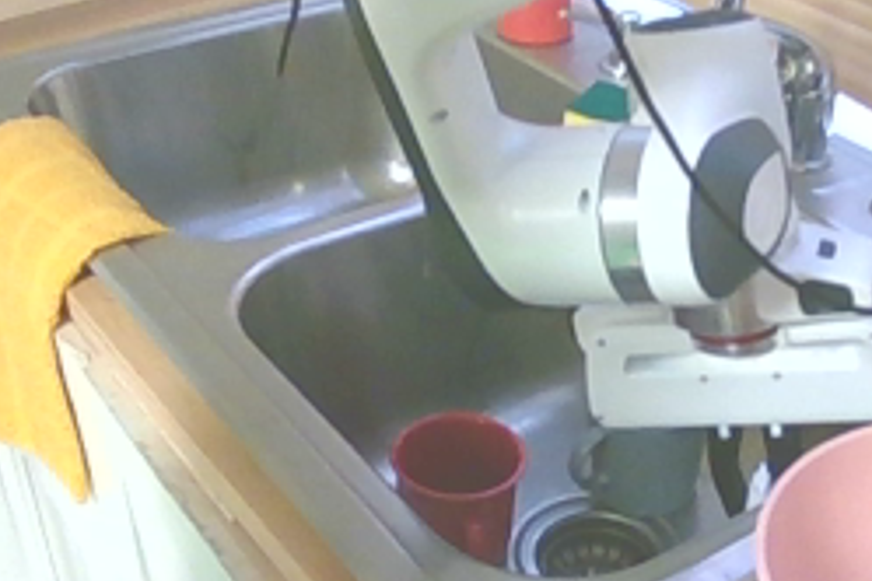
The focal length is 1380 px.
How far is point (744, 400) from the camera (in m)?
0.84
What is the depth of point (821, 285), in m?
0.77
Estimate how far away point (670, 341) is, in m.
0.84
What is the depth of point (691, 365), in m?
0.84
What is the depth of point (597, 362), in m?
0.86
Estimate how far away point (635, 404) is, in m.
0.87
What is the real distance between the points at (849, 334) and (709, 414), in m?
0.11
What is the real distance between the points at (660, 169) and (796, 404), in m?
0.22
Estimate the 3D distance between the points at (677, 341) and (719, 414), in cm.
5.6
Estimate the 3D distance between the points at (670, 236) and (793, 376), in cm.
19.2
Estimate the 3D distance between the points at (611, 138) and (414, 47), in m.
0.13
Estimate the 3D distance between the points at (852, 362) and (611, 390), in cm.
15.1
